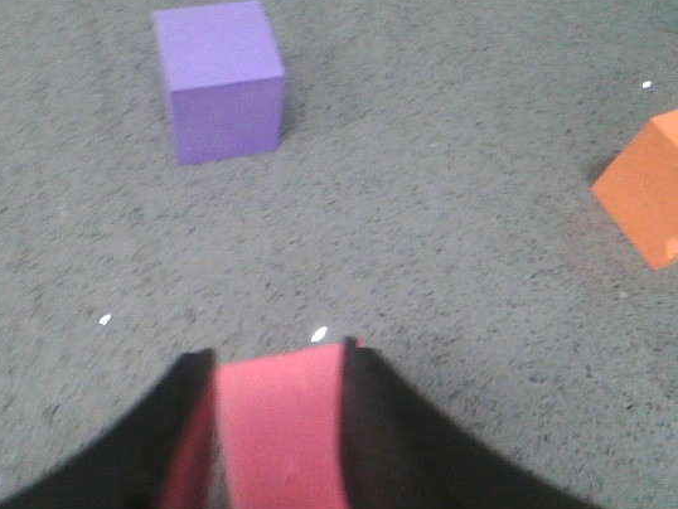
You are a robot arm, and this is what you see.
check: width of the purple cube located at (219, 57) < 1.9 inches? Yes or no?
no
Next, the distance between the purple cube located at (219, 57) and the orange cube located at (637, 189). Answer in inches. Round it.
9
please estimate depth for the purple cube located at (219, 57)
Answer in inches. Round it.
13
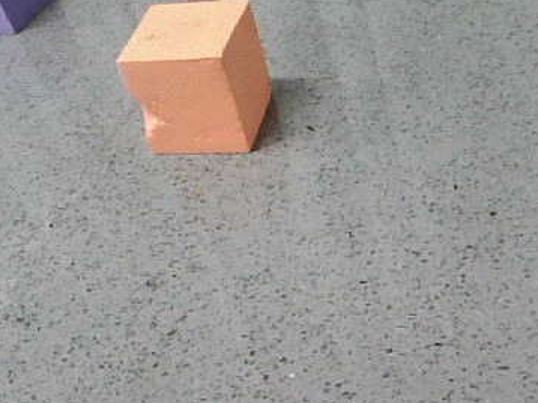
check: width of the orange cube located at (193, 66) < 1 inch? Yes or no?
no
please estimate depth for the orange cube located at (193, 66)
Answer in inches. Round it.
15
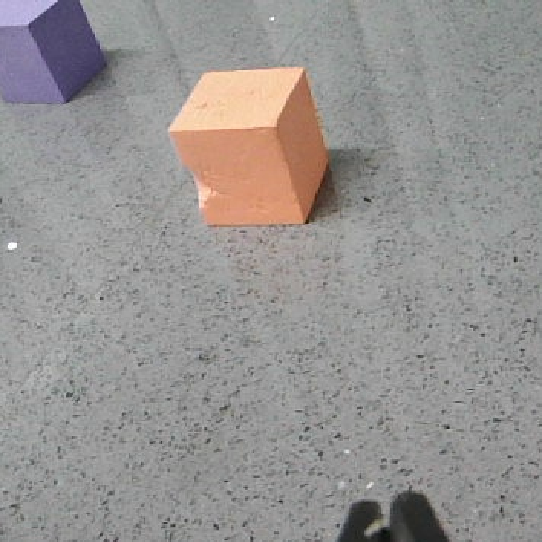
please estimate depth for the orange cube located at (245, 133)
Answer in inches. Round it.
15
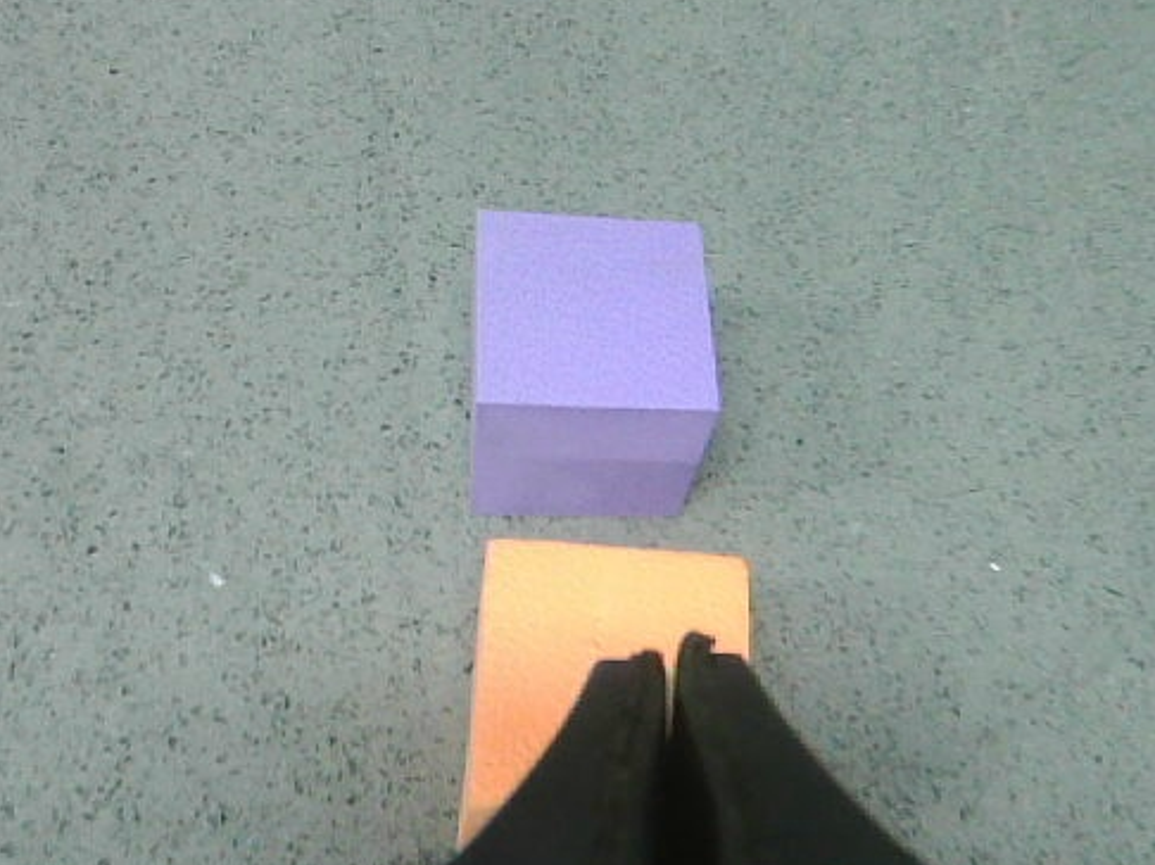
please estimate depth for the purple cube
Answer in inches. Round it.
12
